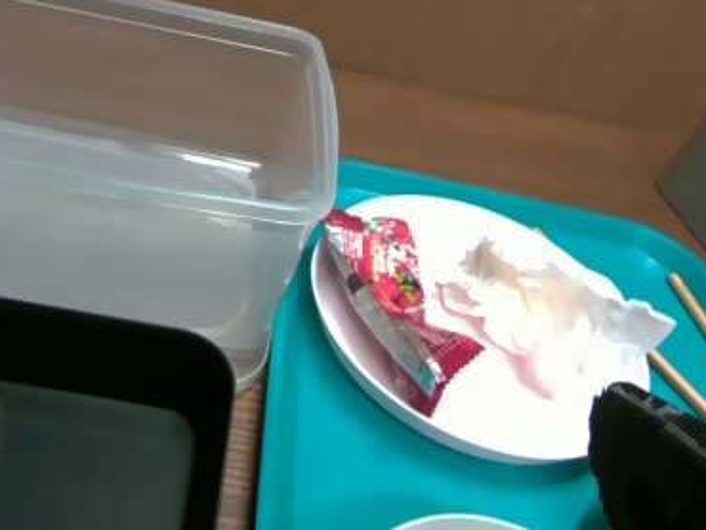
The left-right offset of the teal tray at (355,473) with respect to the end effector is 24 mm to the right.
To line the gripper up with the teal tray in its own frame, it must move 152 mm down.
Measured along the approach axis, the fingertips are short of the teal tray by 112 mm.
